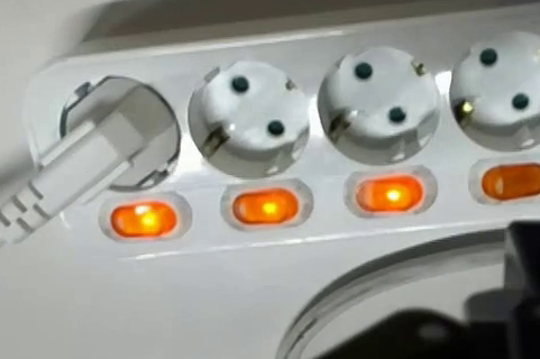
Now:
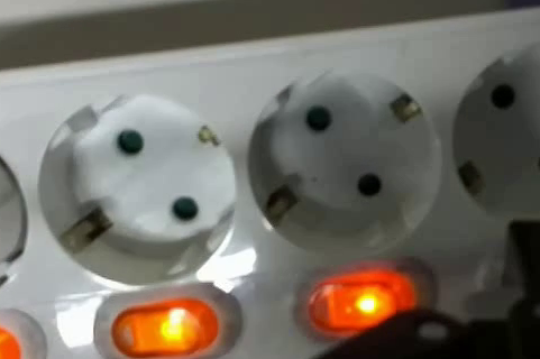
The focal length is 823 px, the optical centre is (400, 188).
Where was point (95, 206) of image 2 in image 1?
[218, 125]
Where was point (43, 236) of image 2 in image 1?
[190, 147]
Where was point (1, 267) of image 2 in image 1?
[164, 165]
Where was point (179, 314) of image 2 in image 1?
[274, 198]
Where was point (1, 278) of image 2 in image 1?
[164, 172]
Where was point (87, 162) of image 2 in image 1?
[212, 96]
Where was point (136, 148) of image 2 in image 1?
[244, 88]
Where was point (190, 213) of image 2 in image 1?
[279, 131]
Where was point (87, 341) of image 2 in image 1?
[216, 212]
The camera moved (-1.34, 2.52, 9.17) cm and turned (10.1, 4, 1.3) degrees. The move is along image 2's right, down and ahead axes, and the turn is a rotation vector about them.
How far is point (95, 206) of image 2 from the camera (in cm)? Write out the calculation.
In image 1: (218, 125)
Lens distortion: small
With the camera's turn undone = (218, 125) rotated by (-10.1, -4, -1.3) degrees = (156, 276)
Disparity in y = 276 - 206 = 70 px
Pixels from centre = 276 - 188 = 88 px
Depth = (focal length * move down - pixels from centre * move ahead) / disparity = (823 * 2.52 - 88 * 9.17) / 70 = (2073.96 - 806.96) / 70 = 1267 / 70 = 18.1 cm
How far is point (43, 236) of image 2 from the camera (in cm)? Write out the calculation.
In image 1: (190, 147)
Lens distortion: small
With the camera's turn undone = (190, 147) rotated by (-10.1, -4, -1.3) degrees = (126, 299)
Disparity in x = 126 - 43 = 83 px
Pixels from centre = 126 - 400 = -274 px
Depth = (focal length * move right - pixels from centre * move ahead) / disparity = (823 * (-1.34) - (-274) * 9.17) / 83 = (-1102.82 - (-2512.58)) / 83 = 1409.76 / 83 = 17.0 cm
